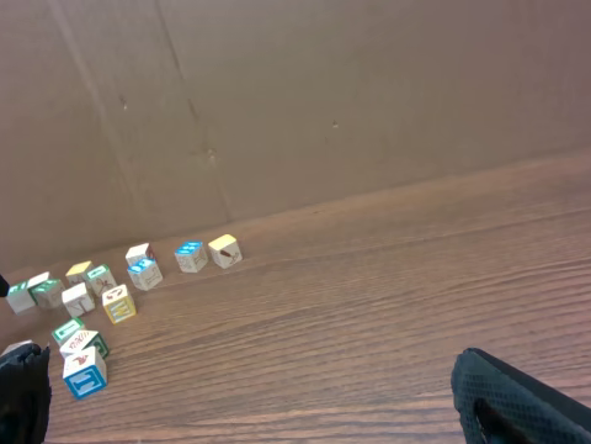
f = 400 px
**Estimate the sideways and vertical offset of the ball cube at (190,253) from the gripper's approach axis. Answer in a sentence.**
It's 9.8 cm left and 18.7 cm down in the gripper's frame.

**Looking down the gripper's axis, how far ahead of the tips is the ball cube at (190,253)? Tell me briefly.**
Approximately 38.9 cm.

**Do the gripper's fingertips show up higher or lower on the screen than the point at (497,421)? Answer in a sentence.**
In the image, the gripper's fingertips appear higher than the point at (497,421).

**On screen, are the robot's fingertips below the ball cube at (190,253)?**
Yes.

